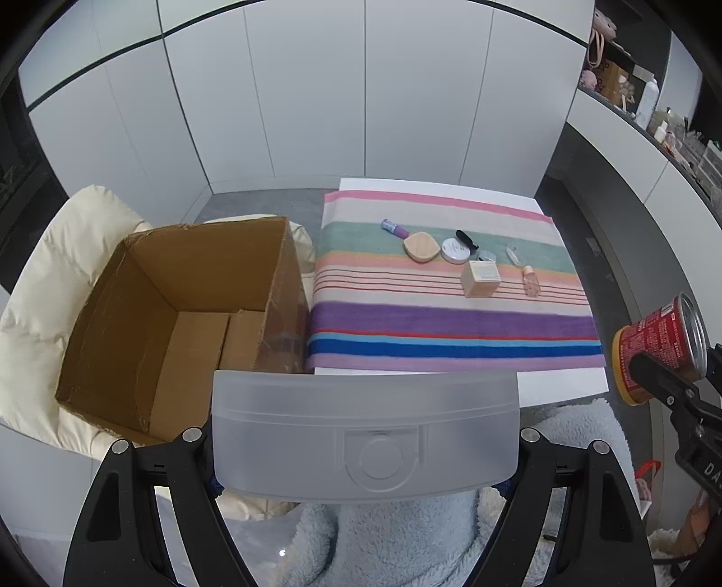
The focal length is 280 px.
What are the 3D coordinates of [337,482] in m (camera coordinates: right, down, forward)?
(-0.006, 0.048, 0.064)

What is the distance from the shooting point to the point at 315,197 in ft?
4.26

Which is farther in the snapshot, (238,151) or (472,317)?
(238,151)

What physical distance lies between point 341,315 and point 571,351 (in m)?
0.43

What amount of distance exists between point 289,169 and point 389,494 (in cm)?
142.9

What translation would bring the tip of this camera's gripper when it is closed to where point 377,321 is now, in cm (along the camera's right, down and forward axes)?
(2.9, -1.1, 30.1)

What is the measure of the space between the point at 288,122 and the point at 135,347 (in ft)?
3.62

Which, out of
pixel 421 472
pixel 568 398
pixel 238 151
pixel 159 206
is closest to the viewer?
pixel 421 472

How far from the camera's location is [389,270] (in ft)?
1.59

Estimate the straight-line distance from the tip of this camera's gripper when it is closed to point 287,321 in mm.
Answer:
197

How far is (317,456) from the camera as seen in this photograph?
0.214 feet

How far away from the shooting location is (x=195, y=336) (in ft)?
1.49

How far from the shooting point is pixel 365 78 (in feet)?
2.68

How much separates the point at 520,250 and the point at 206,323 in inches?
25.71

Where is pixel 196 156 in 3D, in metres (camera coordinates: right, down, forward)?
(-0.861, -0.794, 1.129)

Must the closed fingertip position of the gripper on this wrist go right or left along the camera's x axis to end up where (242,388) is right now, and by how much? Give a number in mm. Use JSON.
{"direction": "left", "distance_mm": 32}

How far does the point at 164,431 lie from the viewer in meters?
0.35

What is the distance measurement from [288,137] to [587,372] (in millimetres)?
1366

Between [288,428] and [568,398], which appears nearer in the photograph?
[288,428]

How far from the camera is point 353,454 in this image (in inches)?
2.58

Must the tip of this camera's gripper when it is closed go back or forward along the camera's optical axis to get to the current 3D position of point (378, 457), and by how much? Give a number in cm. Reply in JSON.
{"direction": "back", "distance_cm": 6.5}

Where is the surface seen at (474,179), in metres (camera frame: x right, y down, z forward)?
(0.560, -0.612, 1.170)

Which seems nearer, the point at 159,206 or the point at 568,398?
the point at 568,398

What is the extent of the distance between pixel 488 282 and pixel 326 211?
1.212 feet

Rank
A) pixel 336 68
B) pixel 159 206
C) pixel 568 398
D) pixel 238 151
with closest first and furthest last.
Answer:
pixel 568 398, pixel 336 68, pixel 159 206, pixel 238 151

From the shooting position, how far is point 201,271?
37.9 centimetres

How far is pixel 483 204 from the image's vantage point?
0.59 metres
